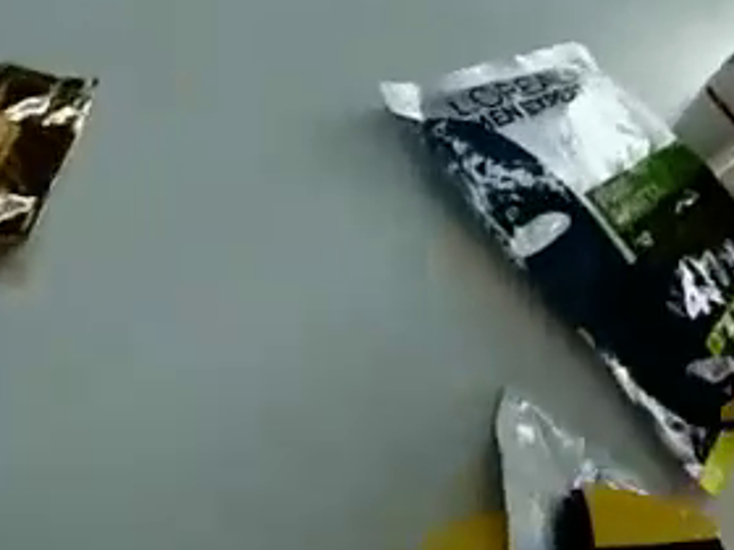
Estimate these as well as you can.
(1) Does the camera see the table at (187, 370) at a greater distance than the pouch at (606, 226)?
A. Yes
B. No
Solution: B. No
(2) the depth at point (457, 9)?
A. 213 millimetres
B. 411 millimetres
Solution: A. 213 millimetres
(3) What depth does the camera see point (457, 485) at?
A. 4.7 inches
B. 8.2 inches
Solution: A. 4.7 inches
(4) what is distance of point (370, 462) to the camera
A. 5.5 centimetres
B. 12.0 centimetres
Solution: B. 12.0 centimetres
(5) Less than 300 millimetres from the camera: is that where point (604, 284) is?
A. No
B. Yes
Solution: B. Yes
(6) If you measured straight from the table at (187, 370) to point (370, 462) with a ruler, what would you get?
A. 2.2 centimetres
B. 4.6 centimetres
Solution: B. 4.6 centimetres
